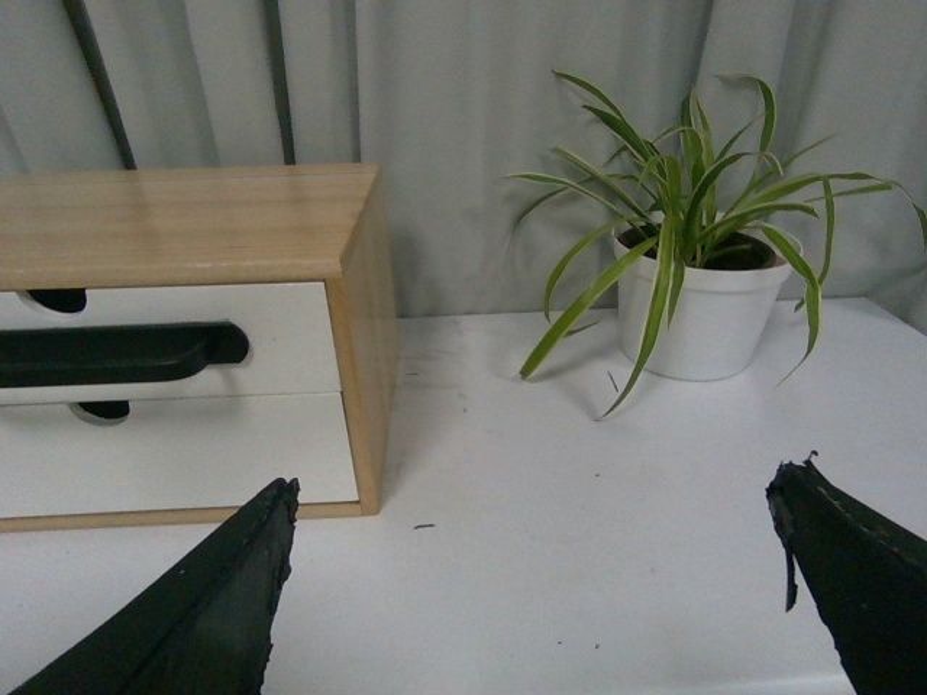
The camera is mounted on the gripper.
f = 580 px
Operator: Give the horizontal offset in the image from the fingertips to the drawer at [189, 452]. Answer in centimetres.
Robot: left 19.8
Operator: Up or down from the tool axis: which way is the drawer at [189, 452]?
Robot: down
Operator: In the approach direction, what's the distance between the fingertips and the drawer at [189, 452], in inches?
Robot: 9.1
